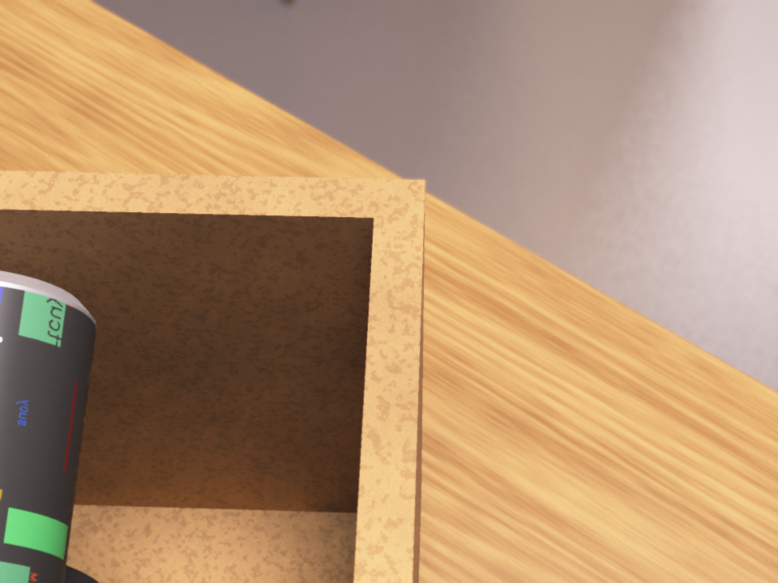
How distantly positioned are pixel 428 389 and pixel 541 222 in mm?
869

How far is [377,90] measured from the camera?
1503mm

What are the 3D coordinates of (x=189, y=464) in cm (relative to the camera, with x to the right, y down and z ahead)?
(-6.5, 5.7, 49.7)

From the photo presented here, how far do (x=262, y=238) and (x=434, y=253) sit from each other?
7.92 inches

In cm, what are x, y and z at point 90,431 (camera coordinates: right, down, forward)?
(-9.5, 4.4, 48.1)

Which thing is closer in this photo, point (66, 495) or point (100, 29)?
point (66, 495)

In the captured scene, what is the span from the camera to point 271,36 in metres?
1.546

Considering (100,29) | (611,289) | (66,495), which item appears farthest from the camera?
(611,289)

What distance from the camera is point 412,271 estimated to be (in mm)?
375

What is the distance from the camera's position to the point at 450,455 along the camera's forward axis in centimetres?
53.7

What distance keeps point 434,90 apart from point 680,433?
99.4cm

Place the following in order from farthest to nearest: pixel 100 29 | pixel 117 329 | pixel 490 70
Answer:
pixel 490 70 → pixel 100 29 → pixel 117 329

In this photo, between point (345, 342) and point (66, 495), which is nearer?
point (66, 495)

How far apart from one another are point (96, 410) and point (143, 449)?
0.089 ft

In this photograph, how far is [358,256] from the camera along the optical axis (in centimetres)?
39.8

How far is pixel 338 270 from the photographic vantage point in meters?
0.404

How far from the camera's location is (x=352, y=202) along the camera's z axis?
387 mm

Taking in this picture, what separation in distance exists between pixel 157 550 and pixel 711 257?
950mm

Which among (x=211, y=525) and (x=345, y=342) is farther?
(x=211, y=525)

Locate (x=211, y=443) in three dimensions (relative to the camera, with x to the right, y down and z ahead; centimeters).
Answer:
(-5.7, 4.9, 48.5)

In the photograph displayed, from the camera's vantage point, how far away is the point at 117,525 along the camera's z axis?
1.707ft

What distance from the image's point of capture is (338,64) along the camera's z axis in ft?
4.998

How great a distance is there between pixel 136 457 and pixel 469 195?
0.955m
